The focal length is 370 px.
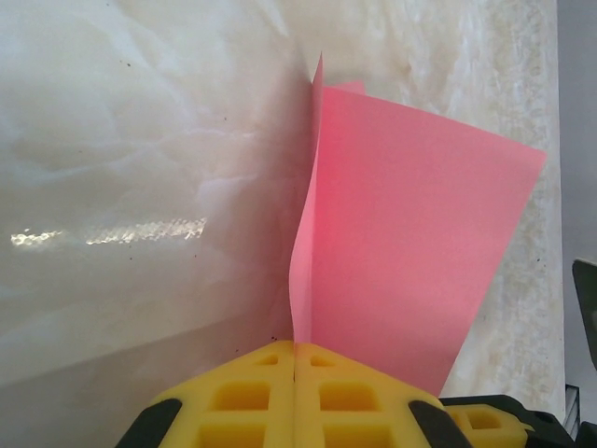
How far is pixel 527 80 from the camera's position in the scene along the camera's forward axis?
1.109 feet

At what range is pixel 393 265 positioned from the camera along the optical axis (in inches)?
4.58

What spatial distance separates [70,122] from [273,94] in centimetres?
6.1

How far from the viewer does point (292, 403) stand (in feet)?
0.205

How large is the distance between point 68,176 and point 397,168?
88 mm

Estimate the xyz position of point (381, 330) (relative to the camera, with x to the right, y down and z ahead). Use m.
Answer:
(0.029, 0.034, 0.119)

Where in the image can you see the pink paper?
(410,252)

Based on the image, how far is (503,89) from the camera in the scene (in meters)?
0.285

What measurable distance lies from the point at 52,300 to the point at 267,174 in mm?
66

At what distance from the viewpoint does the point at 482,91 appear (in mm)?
253

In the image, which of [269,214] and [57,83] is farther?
[269,214]

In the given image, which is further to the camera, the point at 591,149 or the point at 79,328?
the point at 591,149

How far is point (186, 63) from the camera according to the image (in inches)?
3.77

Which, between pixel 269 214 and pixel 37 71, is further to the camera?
pixel 269 214

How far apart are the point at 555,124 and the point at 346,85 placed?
41.0 centimetres

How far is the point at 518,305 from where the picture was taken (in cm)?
31.5

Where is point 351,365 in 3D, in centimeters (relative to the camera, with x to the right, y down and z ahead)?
(1.2, 2.9, 7.7)

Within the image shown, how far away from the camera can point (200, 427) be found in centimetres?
5.7
